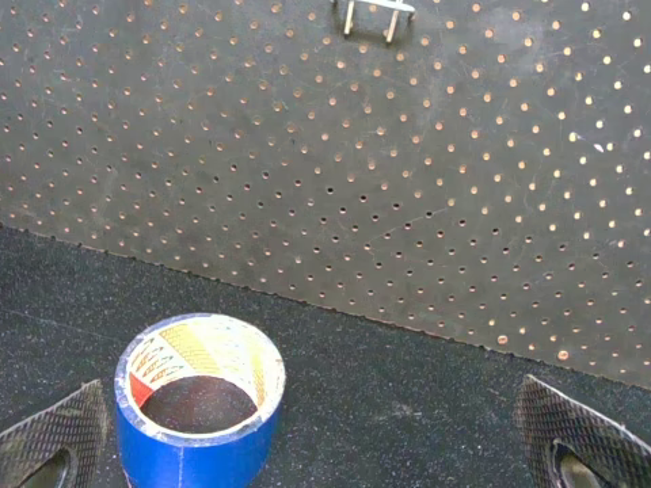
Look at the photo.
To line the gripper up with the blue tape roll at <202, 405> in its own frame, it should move 70 millimeters to the left and 142 millimeters down.
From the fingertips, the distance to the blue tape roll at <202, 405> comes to 200 millimeters.
